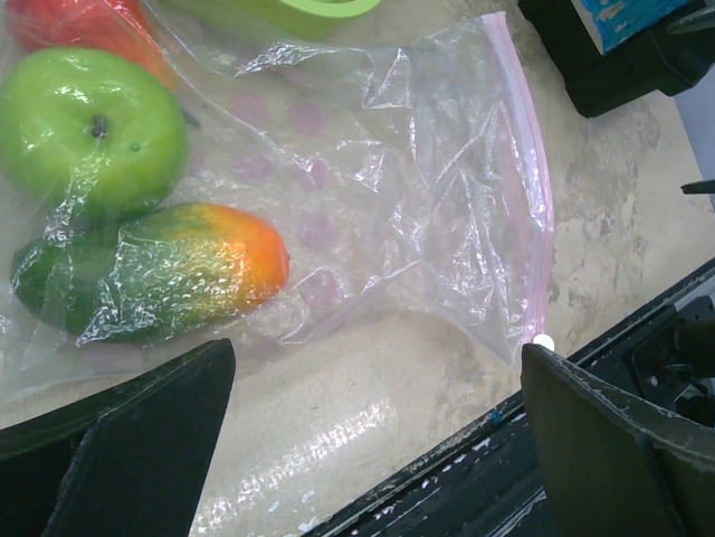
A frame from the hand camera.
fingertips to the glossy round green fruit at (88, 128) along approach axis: 0.095m
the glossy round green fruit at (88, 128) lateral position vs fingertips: Left: 0.122m
